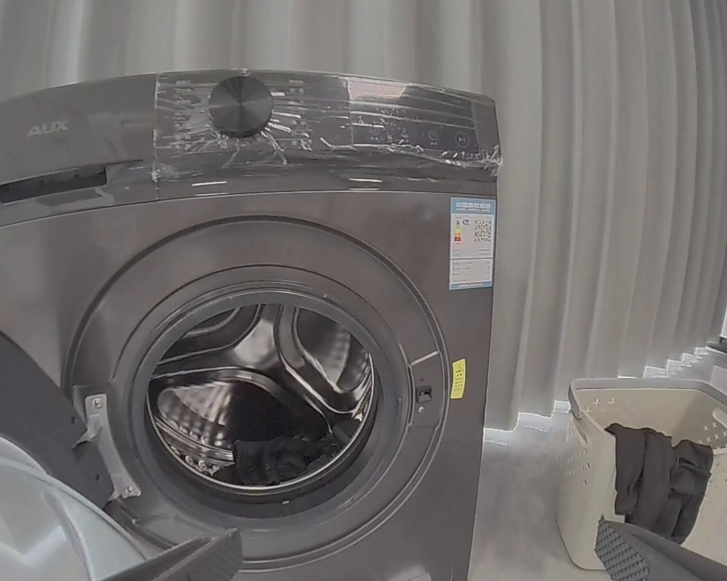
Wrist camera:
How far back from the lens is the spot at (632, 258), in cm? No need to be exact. 119 centimeters.
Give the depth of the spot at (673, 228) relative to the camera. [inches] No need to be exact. 51 inches.
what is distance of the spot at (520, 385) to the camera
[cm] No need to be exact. 107 centimeters.
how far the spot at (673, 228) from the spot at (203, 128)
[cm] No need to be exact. 176 centimeters.
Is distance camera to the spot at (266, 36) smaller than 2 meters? Yes.
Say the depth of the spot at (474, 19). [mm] 821 millimeters.
